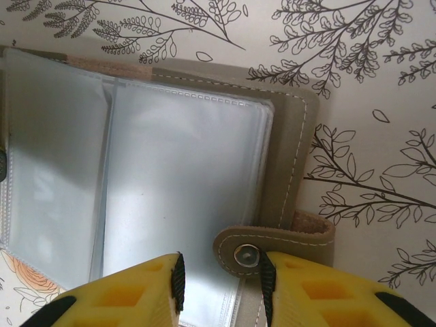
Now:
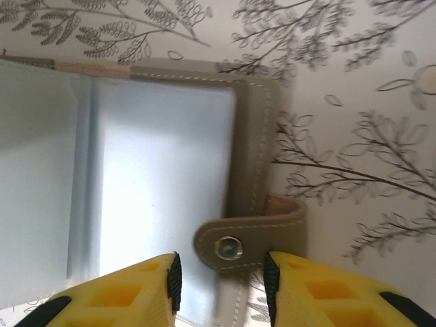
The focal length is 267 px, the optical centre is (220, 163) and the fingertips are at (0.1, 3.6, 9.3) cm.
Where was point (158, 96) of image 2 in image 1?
[185, 102]
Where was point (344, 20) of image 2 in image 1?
[401, 27]
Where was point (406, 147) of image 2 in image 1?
out of view
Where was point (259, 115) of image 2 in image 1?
[295, 128]
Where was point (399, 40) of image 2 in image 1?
out of view
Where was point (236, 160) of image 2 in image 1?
[267, 174]
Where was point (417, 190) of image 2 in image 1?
out of view
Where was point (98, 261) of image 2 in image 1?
[111, 266]
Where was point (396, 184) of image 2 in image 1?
out of view
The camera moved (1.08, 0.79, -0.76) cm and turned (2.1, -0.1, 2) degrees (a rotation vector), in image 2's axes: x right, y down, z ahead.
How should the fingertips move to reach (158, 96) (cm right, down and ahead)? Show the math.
Same point in image 1: (185, 102)
Lens distortion: small
Corrected for the turn = (185, 102) rotated by (-2.1, 0.1, -2) degrees = (184, 113)
Shift in x = 184 − 158 = 26 px
Pixels from centre = 184 − 220 = -36 px
Depth = (focal length × move right − pixels from centre × move ahead) / shift = (267 × 1.08 − (-36) × (-0.76)) / 26 = (288.36 − 27.36) / 26 = 261 / 26 = 10.0 cm
Right of the camera = (x − centre x) × depth / focal length = (158 − 220) × 10.0 / 267 = -2.3 cm
Down from the camera = (y − centre y) × depth / focal length = (96 − 163) × 10.0 / 267 = -2.5 cm
From the fingertips = (right, down, depth) − fingertips = (-2.3, -2.5, 10.0) − (0.1, 3.6, 9.3) = (-2.4, -6.1, 0.7) cm
Is that point where the fingertips would close? no
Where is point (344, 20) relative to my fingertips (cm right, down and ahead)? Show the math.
Same point in image 1: (401, 27)
Lens distortion: small
Corrected for the turn = (401, 27) rotated by (-2.1, 0.1, -2) degrees = (394, 33)
Shift in x = 394 − 344 = 50 px
Pixels from centre = 394 − 220 = 174 px
Depth = (focal length × move right − pixels from centre × move ahead) / shift = (267 × 1.08 − 174 × (-0.76)) / 50 = (288.36 − (-132.24)) / 50 = 420.6 / 50 = 8.4 cm
Right of the camera = (x − centre x) × depth / focal length = (344 − 220) × 8.4 / 267 = 3.9 cm
Down from the camera = (y − centre y) × depth / focal length = (20 − 163) × 8.4 / 267 = -4.5 cm
From the fingertips = (right, down, depth) − fingertips = (3.9, -4.5, 8.4) − (0.1, 3.6, 9.3) = (3.8, -8.1, -0.9) cm
Is that point where the fingertips would close? no
